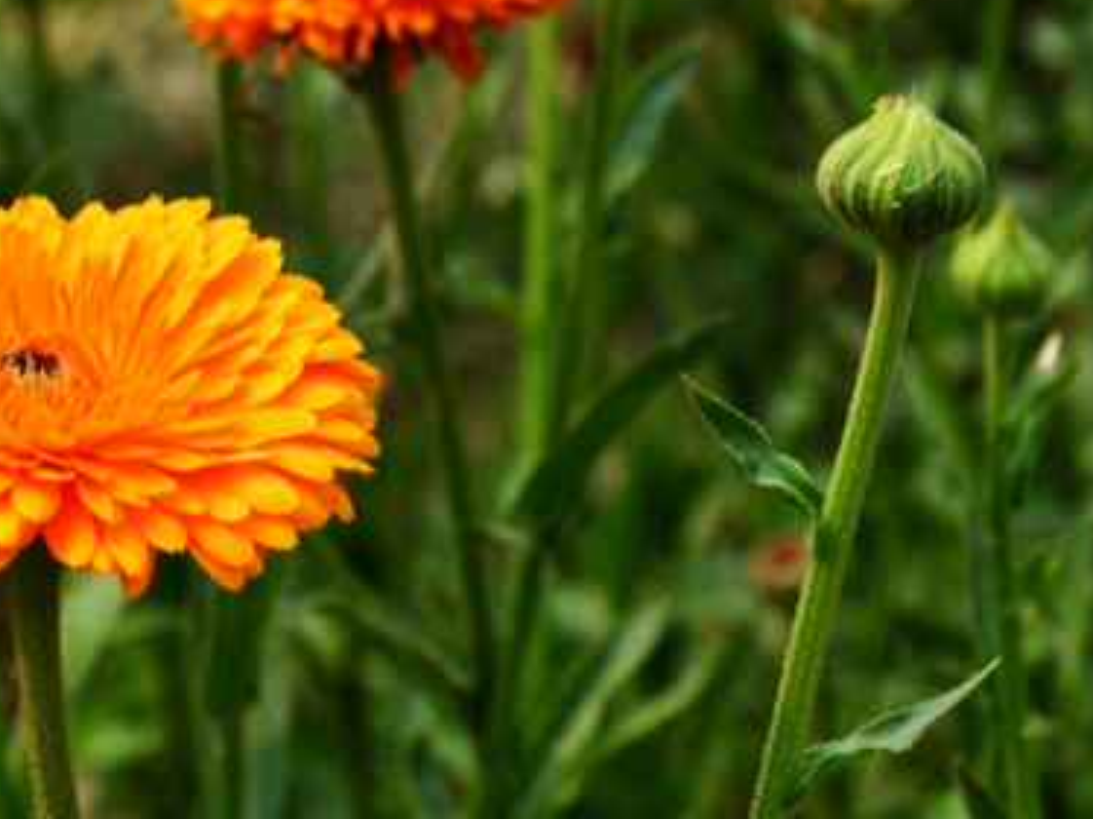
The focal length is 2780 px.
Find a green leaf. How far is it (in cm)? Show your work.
Location: (878, 738)
Edge pixels: (787, 794), (998, 665)
Apparent size = √((998 - 787)² + (794 - 665)²) = 247 px
Physical size ≈ 2.4 cm
Distance from the camera = focal length × physical size / apparent size = 2780 × 2.4 / 247 = 27.0 cm
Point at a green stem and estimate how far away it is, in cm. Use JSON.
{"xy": [609, 13], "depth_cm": 36.8}
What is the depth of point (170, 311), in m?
0.28
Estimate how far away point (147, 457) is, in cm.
26.2
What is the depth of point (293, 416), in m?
0.26
